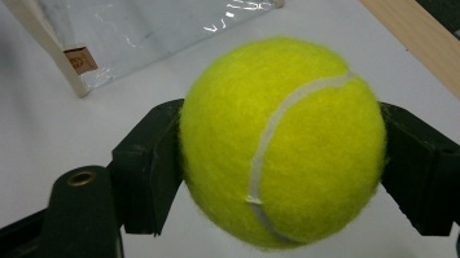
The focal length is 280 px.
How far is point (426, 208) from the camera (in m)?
0.07
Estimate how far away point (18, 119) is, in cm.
26.1
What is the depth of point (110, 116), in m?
0.27
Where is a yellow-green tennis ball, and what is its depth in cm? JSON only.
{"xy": [284, 132], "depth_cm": 6.9}
